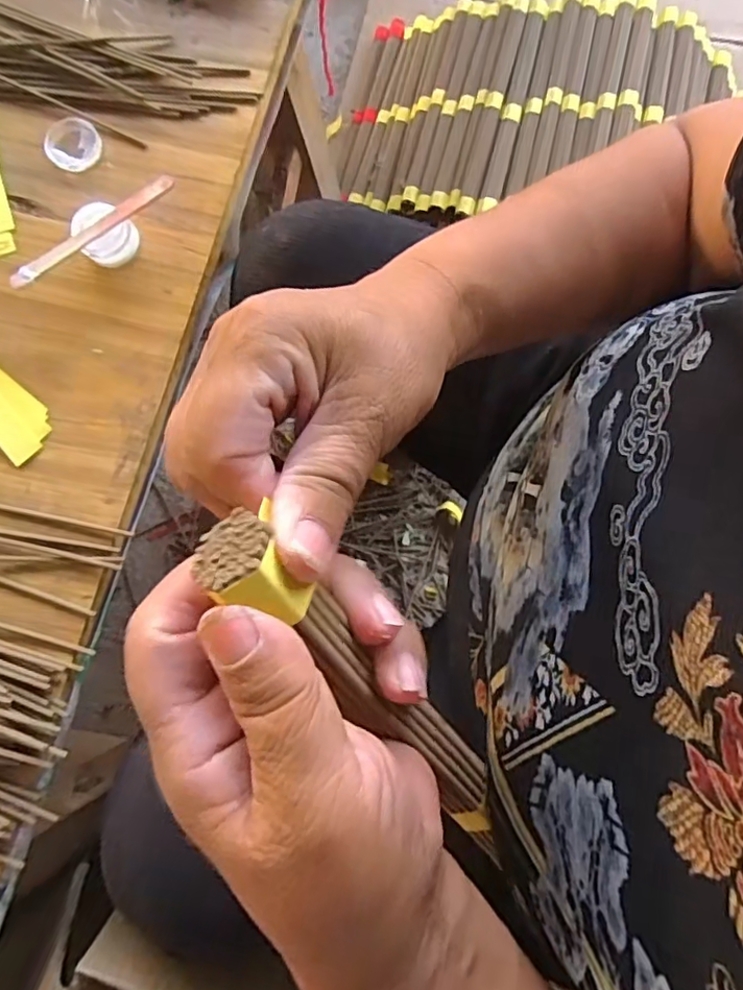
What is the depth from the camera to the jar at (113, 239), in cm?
40.5
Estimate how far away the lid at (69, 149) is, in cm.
42.9
